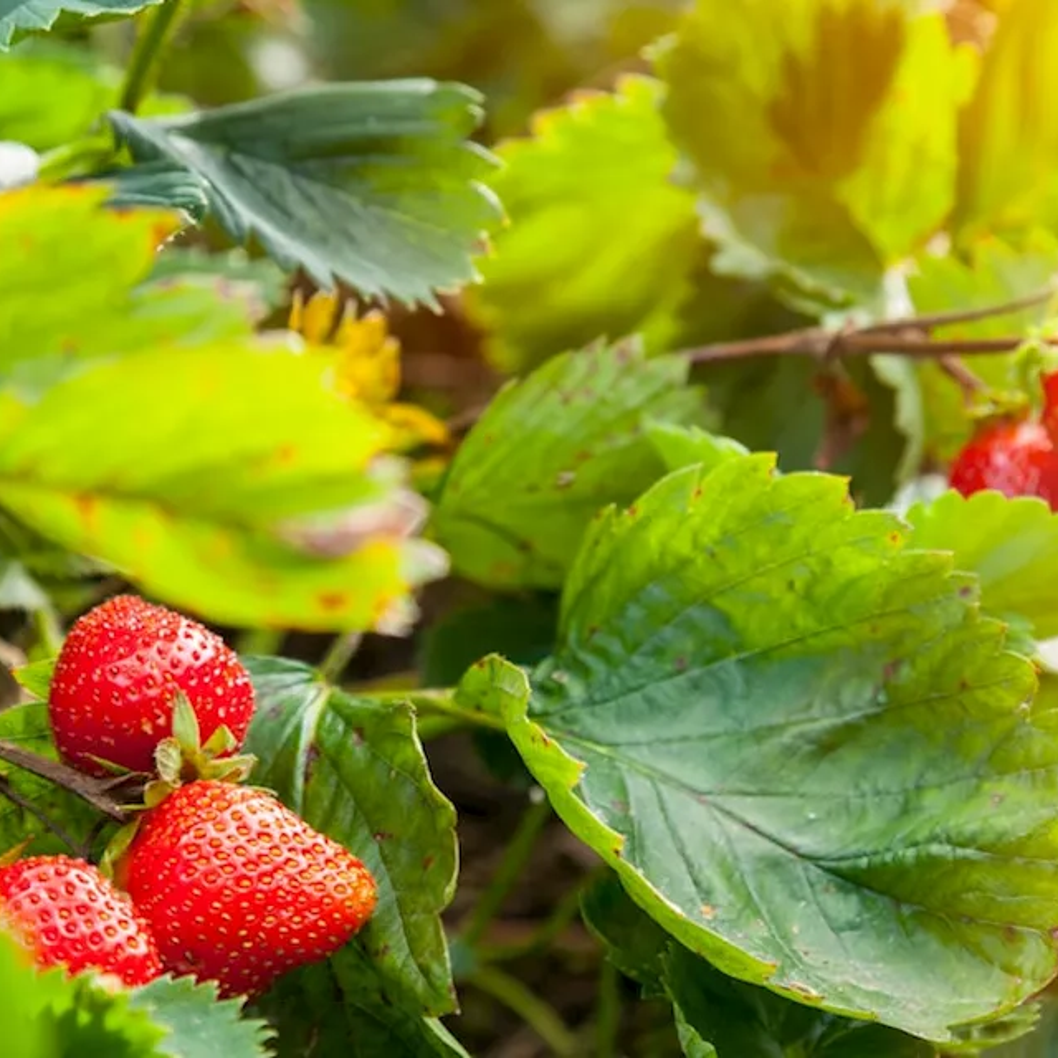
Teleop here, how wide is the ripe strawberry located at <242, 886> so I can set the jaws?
24mm
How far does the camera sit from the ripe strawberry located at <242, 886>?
280mm
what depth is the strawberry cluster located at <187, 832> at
283mm
